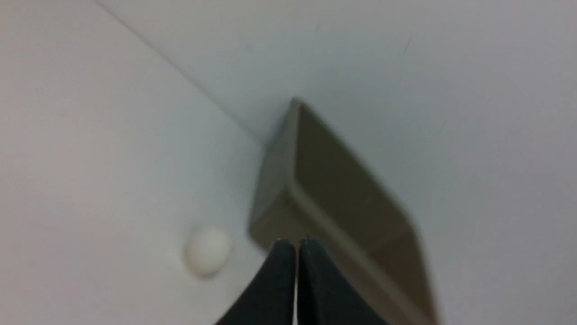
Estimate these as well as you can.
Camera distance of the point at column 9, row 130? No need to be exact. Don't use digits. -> Thirty-one centimetres
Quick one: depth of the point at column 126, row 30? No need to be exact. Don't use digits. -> Fifty-three centimetres
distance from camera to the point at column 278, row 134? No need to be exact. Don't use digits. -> Fifty-eight centimetres
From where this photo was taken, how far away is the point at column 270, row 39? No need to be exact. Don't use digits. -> Fifty-two centimetres
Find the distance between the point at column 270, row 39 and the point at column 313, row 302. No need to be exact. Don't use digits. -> Forty-seven centimetres
